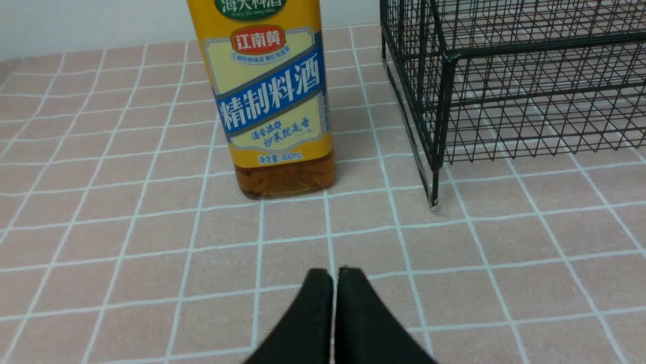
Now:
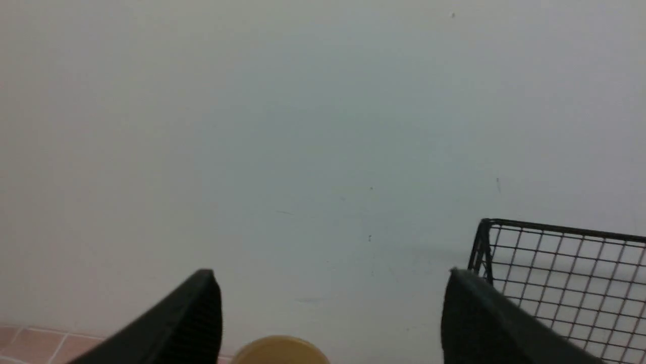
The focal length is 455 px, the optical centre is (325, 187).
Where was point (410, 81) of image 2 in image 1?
out of view
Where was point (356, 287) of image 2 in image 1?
out of view
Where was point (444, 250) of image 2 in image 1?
out of view
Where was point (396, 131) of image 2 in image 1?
out of view
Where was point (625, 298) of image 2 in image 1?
out of view
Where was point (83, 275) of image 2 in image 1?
out of view
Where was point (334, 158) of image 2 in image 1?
out of view
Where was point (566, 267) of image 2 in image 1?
out of view
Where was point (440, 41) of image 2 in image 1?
out of view
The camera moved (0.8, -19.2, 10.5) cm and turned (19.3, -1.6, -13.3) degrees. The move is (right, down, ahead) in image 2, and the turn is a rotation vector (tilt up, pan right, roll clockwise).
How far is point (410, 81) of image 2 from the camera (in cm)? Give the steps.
In image 1: out of view, so can't triangulate
Depth: about 36.7 cm
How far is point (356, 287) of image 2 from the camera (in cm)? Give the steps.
In image 1: out of view, so can't triangulate
Depth: about 45.0 cm
